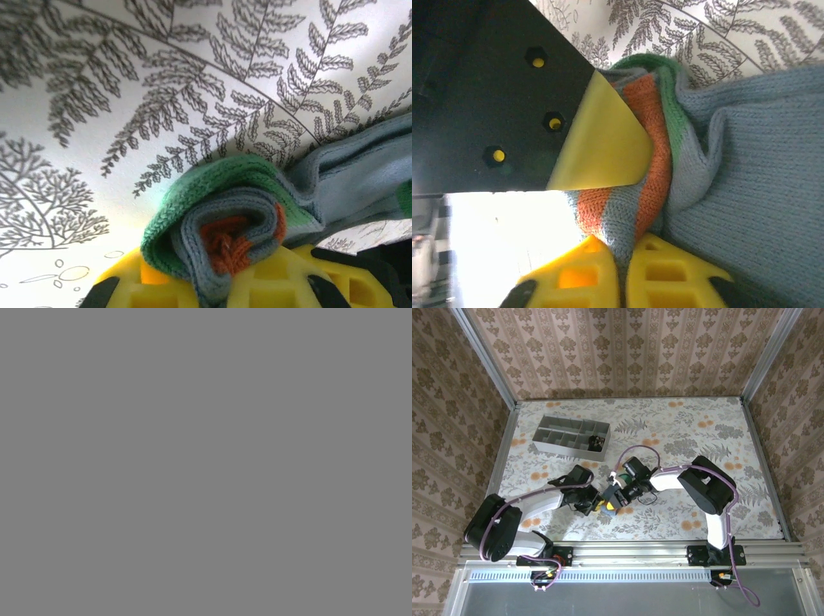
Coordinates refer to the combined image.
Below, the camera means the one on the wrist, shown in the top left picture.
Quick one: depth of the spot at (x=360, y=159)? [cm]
Around 9.7 cm.
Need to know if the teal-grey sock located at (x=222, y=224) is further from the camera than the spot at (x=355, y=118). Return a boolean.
False
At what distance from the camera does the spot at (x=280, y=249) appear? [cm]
Around 7.6 cm.
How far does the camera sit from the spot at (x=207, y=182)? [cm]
Around 6.5 cm.
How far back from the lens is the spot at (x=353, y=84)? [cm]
Around 7.9 cm.
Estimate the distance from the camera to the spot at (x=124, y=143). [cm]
Around 5.8 cm.
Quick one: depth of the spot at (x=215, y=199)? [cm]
Around 6.9 cm.
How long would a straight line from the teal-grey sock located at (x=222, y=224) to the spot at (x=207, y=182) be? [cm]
Around 1.5 cm.
